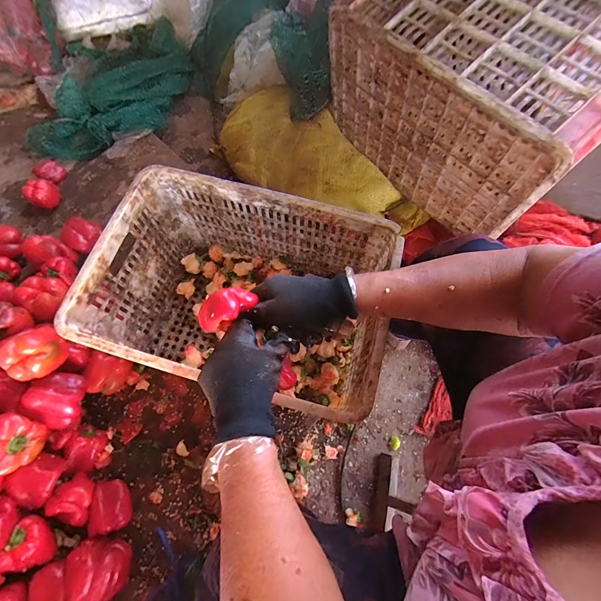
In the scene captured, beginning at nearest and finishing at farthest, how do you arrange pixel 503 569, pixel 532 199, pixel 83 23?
pixel 503 569, pixel 532 199, pixel 83 23

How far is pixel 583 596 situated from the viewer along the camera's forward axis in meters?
0.145

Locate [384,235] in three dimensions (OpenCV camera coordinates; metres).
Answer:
(0.157, -0.122, 0.580)

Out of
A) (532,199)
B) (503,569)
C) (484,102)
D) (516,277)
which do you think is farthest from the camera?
(532,199)

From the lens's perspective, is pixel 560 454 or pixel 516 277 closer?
pixel 560 454

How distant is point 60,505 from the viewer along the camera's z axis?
57.1 cm

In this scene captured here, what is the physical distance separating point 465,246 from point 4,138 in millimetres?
1395

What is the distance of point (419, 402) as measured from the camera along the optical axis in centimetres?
74.3

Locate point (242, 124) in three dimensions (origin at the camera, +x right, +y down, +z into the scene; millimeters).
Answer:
(-165, -501, 879)

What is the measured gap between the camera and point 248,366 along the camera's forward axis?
307 mm

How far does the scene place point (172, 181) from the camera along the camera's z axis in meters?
0.613

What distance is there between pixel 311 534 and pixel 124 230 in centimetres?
56.2

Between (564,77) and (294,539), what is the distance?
686 mm

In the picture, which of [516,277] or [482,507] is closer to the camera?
[482,507]

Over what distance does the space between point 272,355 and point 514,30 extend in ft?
2.073

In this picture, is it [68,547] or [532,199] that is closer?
[532,199]

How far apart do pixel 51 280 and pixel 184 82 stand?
77.9 centimetres

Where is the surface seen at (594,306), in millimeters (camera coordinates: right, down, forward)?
(205, 4, 215)

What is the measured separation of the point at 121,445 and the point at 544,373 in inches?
30.31

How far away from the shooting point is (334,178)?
77.9 cm

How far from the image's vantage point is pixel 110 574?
21.43 inches

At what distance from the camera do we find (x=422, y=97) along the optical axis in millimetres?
549

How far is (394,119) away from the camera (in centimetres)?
63.8
